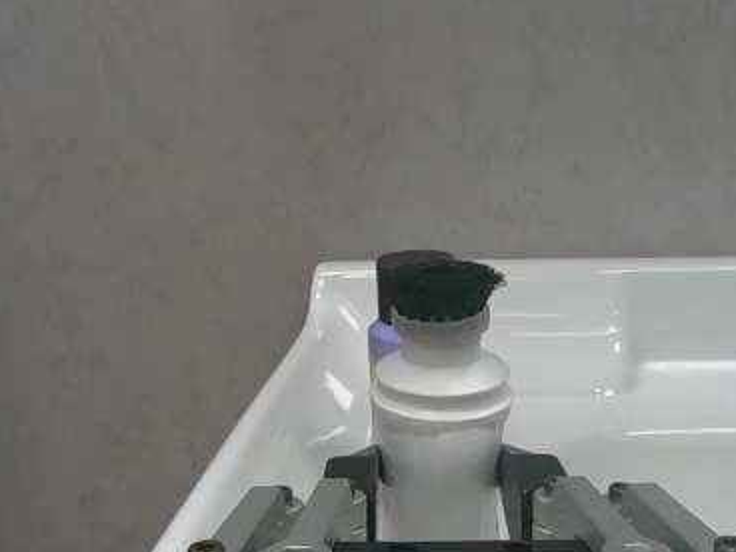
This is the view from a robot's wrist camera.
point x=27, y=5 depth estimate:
55 centimetres
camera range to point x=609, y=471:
43 centimetres
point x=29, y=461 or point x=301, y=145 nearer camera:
Point x=301, y=145
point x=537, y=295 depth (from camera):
52 centimetres
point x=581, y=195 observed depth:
53 centimetres
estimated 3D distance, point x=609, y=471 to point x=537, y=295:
13 centimetres
